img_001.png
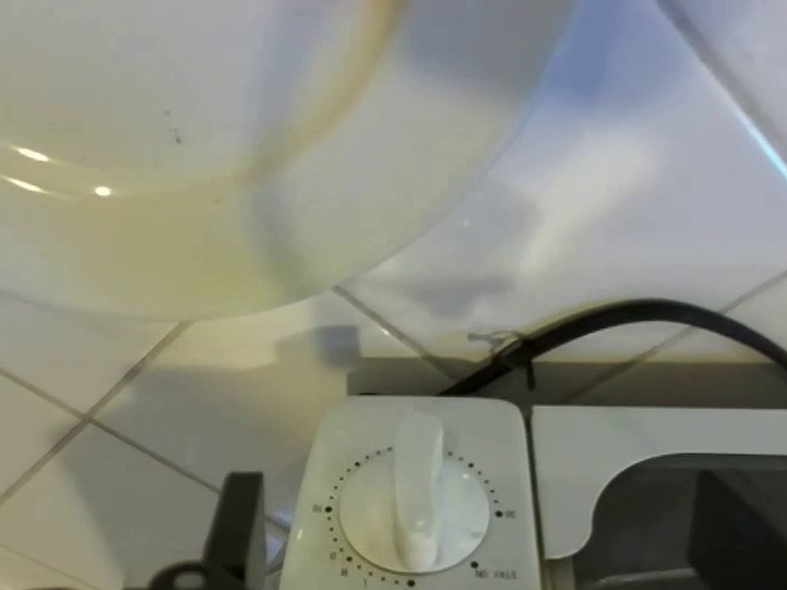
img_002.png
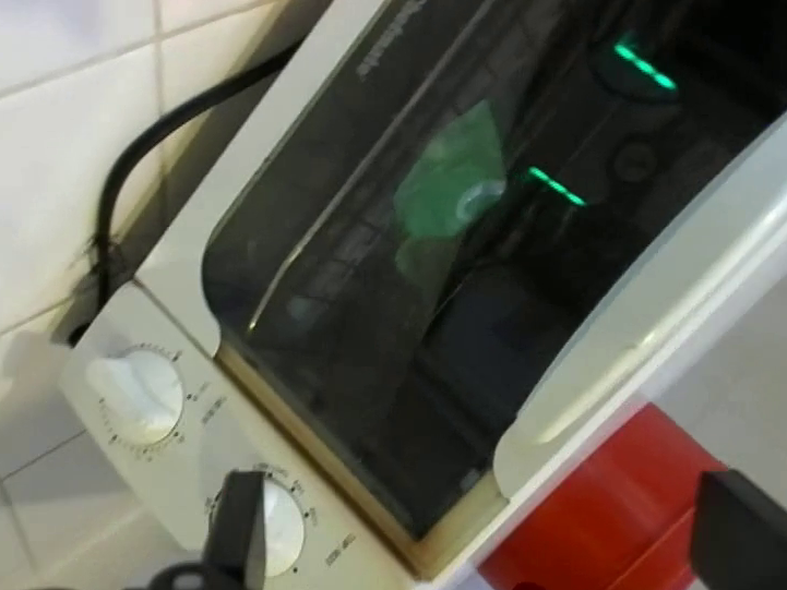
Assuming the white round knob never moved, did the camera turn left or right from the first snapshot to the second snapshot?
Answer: Right
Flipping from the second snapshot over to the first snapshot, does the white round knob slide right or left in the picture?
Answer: Right
